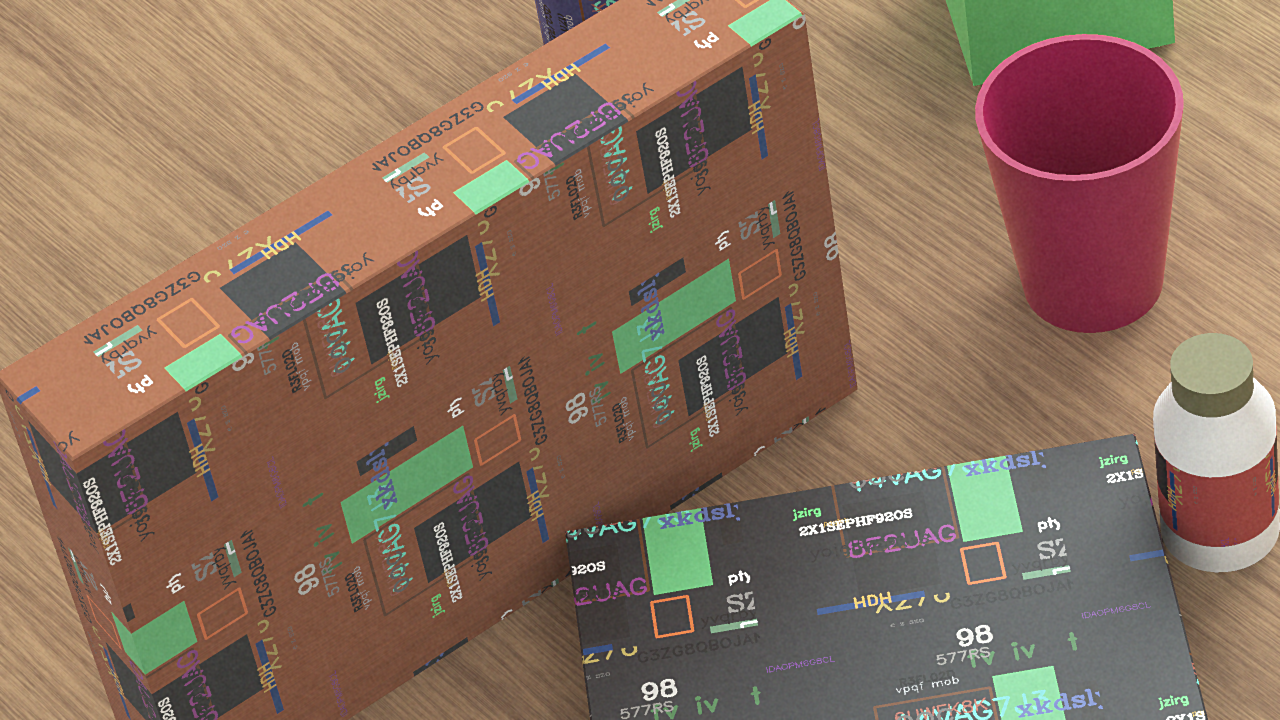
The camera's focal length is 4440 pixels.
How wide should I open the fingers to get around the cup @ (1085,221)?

0.07 m

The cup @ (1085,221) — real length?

0.12 m

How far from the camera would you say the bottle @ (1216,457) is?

1.63 m

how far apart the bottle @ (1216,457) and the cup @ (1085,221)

0.13 m

